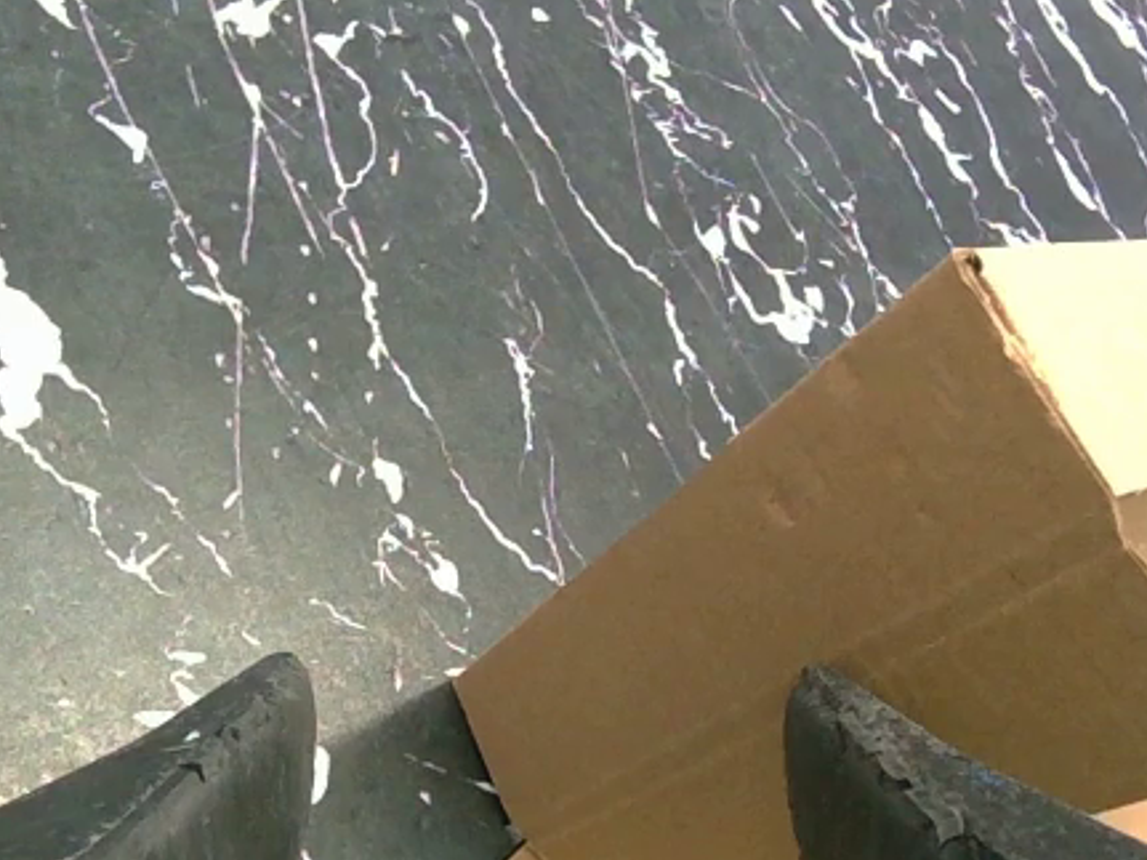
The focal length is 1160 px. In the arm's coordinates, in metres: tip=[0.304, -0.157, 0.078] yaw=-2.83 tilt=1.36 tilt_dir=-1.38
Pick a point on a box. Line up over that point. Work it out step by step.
Box: at (927, 539)
Where the gripper would land: (359, 794)
Error right in the image ≈ 0.024 m
Error up in the image ≈ 0.008 m
Image right, in the arm's axes = (cos(yaw), sin(yaw)) = (cos(-2.83), sin(-2.83)) = (-0.952, -0.307)
Image up, in the arm's axes = (-sin(yaw), cos(yaw)) = (0.307, -0.952)
Move = error right × image right + error up × image up = 0.024 × (-0.952, -0.307) + 0.008 × (0.307, -0.952) = (-0.020, -0.015) m
Goal = tip + move = (0.304, -0.157) + (-0.020, -0.015) = (0.284, -0.172) m
Length of the move = √((-0.020)² + (-0.015)²) = 0.025 m
Lined up before moving (within 0.02 m)? 0.025 ≥ 0.02, so no
